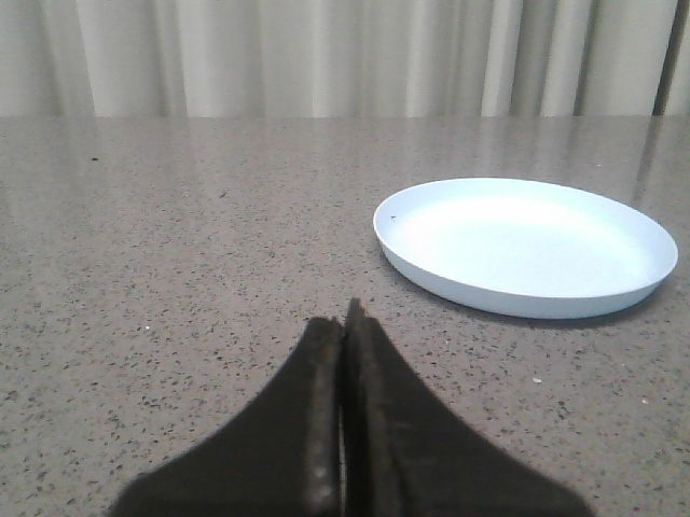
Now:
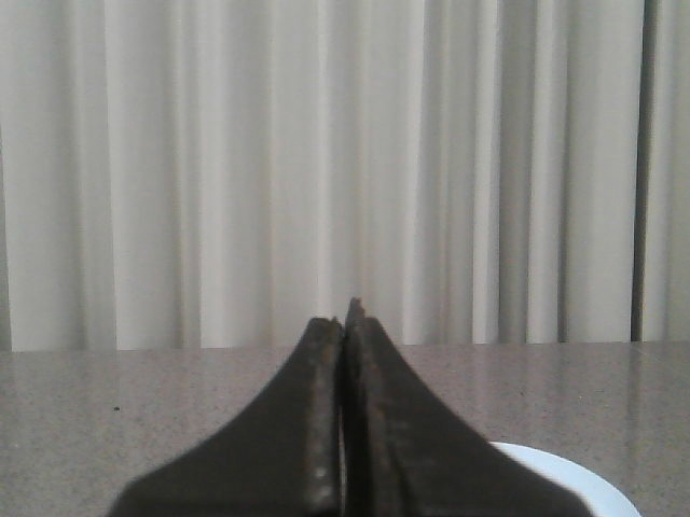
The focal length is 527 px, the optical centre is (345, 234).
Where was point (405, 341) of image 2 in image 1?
[408, 114]
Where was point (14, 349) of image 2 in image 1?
out of view
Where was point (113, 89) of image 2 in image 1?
out of view
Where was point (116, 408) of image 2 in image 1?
[97, 160]
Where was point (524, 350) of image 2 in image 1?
[536, 122]
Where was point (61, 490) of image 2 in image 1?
[38, 221]
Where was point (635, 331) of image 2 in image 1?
[657, 105]
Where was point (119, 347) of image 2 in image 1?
[97, 113]
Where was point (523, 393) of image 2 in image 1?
[533, 154]
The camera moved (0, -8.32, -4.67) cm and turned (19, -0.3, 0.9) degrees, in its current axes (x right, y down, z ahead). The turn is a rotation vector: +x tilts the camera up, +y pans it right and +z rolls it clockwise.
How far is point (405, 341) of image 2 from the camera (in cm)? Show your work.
In image 1: (408, 114)
Lens distortion: small
Corrected for the turn = (408, 114) rotated by (-19, 0.3, -0.9) degrees = (409, 290)
Parallax in y = 290 - 341 = -51 px
Pixels from centre = 290 - 234 = 56 px
Depth = (focal length × move down - pixels from centre × move ahead) / parallax = (527 × (-8.32) - 56 × (-4.67)) / (-51) = (-4384.64 - (-261.52)) / (-51) = -4123.12 / (-51) = 80.8 cm
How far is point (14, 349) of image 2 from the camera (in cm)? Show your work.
In image 1: out of view, so can't triangulate
Estimated depth ≈ 80.5 cm
